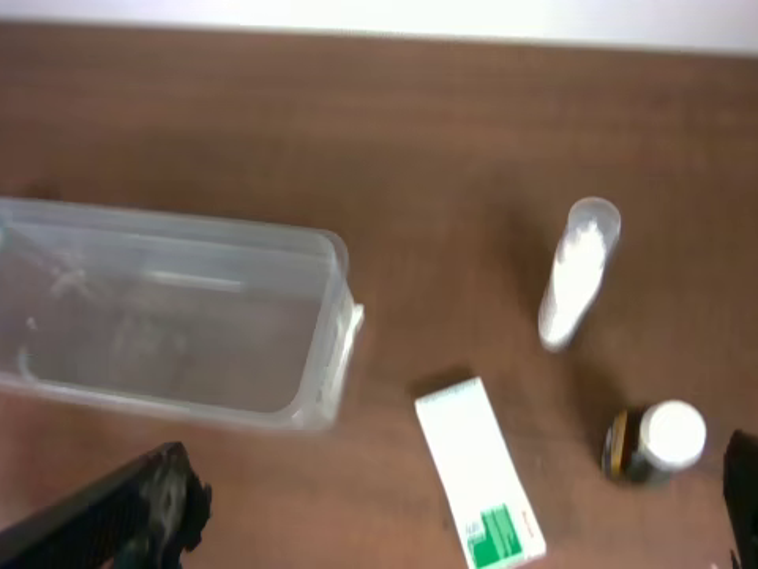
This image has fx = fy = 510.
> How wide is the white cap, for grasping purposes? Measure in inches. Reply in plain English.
Something like 1.3 inches.
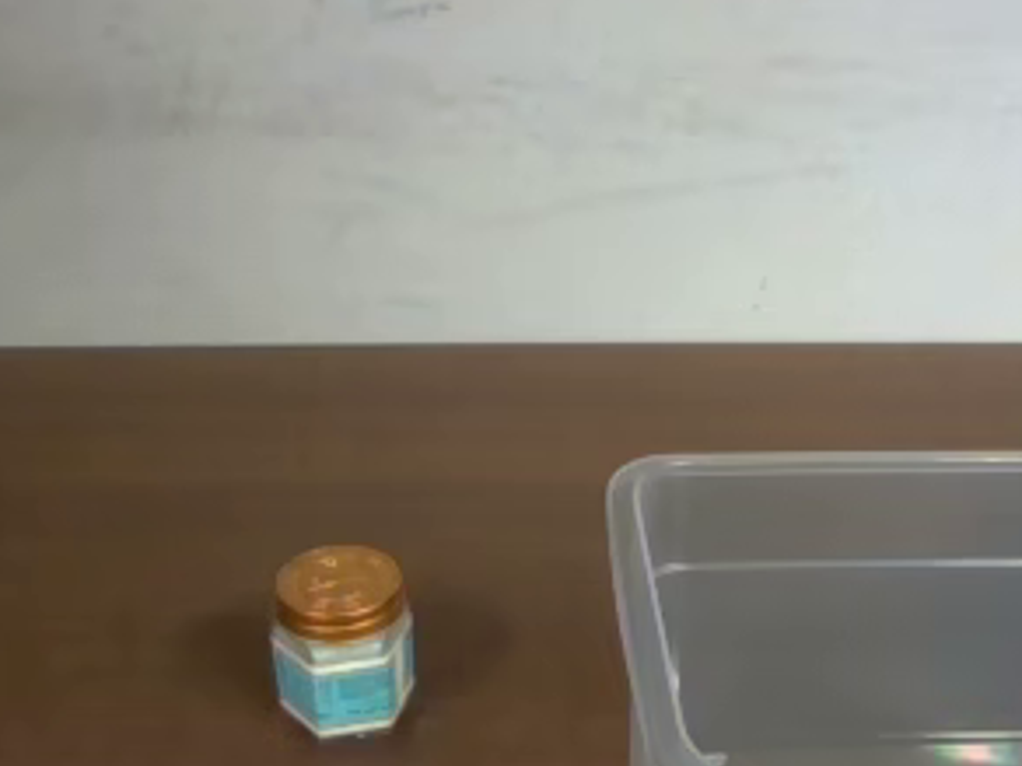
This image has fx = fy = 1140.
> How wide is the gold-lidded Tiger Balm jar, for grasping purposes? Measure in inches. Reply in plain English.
Something like 1.6 inches.
